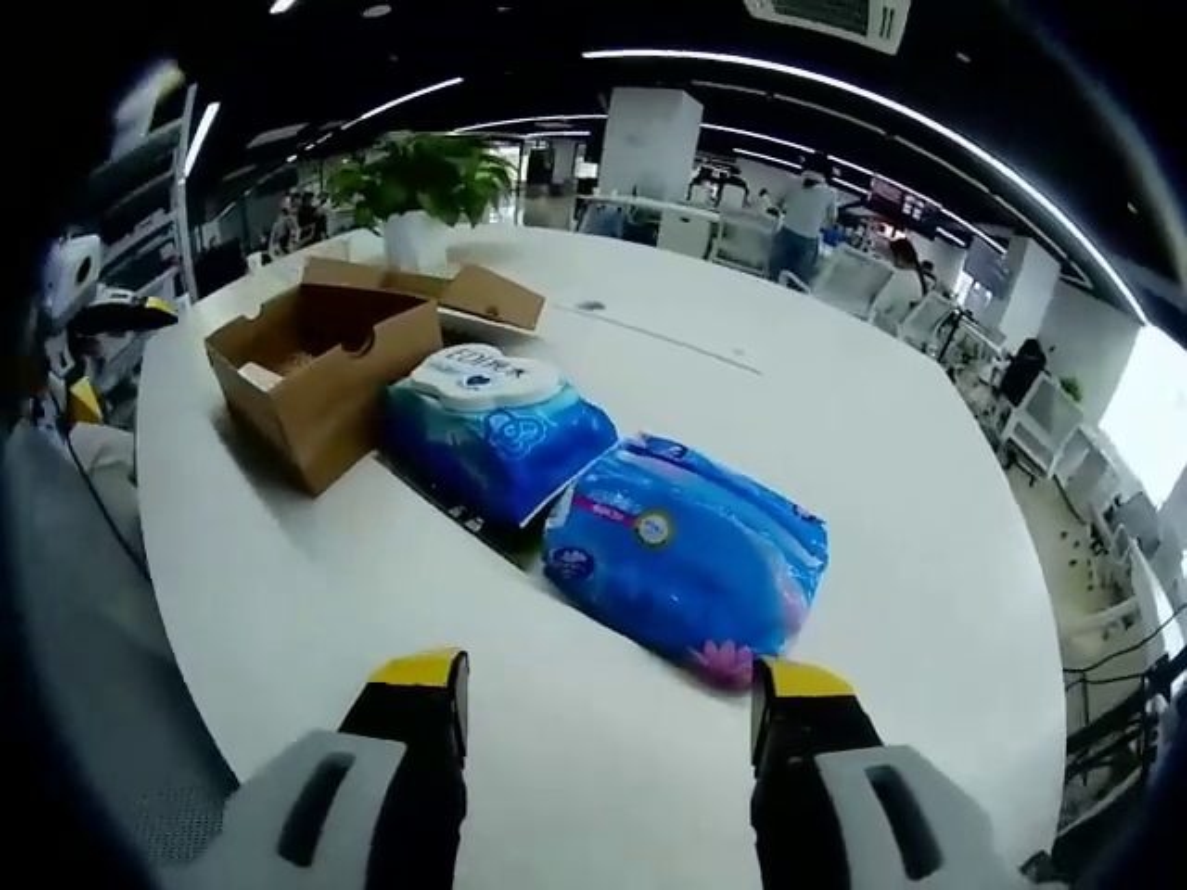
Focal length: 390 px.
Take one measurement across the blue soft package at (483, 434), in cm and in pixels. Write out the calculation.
True span ≈ 10.3 cm
Opposite edges: (440, 484), (547, 363)
Span in the image = sqrt((547 - 440)^2 + (484 - 363)^2) = 162 px
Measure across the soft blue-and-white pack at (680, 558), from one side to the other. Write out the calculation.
True span ≈ 9.7 cm
Opposite edges: (640, 640), (725, 470)
Span in the image = sqrt((725 - 640)^2 + (640 - 470)^2) = 190 px
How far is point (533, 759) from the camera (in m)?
0.138
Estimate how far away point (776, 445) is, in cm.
32.5
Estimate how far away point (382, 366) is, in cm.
24.1
